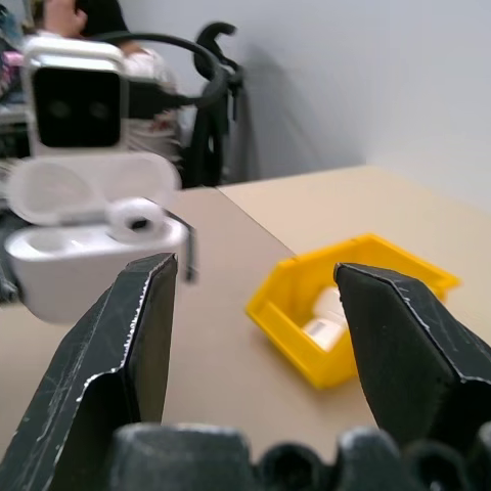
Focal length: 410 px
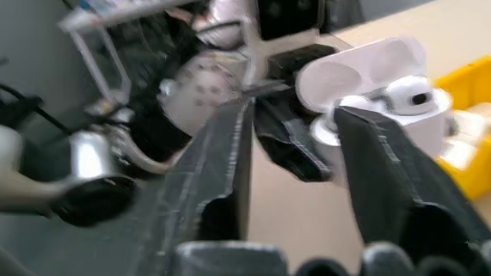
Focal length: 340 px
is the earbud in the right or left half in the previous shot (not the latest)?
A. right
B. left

B.

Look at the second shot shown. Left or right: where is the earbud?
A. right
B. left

A.

